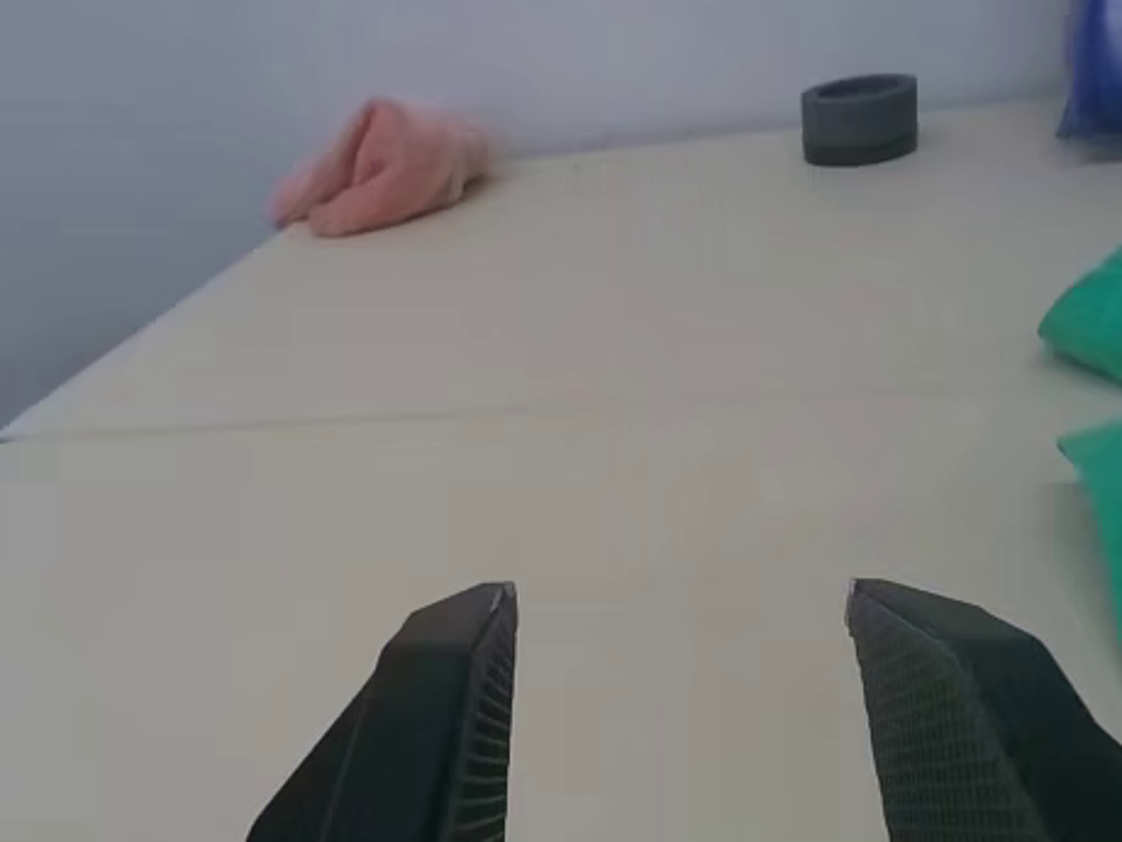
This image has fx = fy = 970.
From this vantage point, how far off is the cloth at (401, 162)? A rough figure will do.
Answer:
Roughly 570mm
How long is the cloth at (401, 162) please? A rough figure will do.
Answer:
Roughly 107mm
